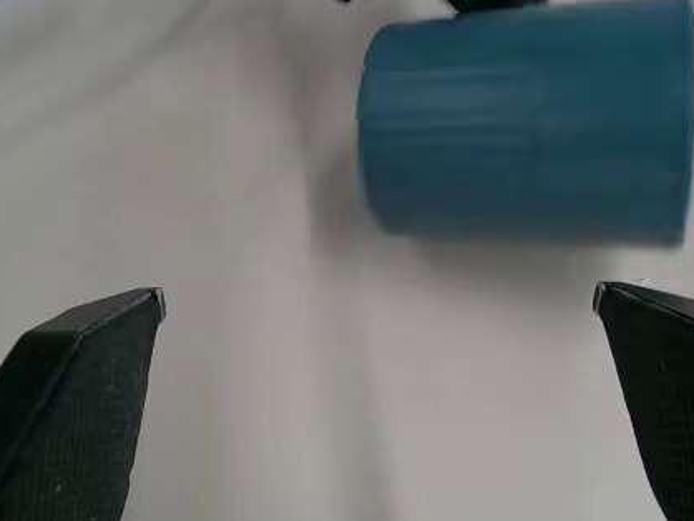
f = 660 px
| point <650, 364> camera distance | 8.6 centimetres |
| 3D distance between point <679, 188> and point <650, 364> | 10.2 centimetres |
| more distant: point <47, 407> or point <256, 77> | Point <256, 77> |
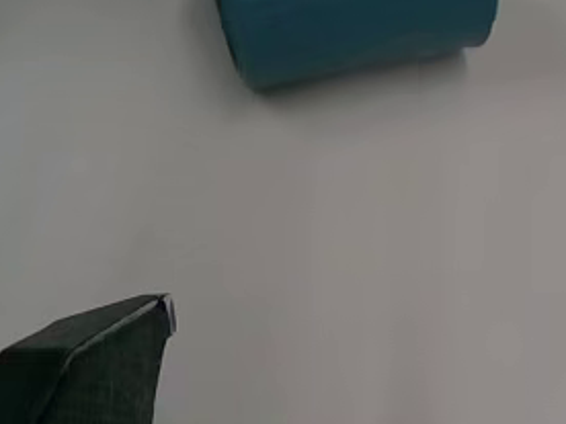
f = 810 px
| point <532, 334> camera distance | 24.1 centimetres |
| 3D distance between point <376, 5> and point <532, 334> | 11.9 centimetres |
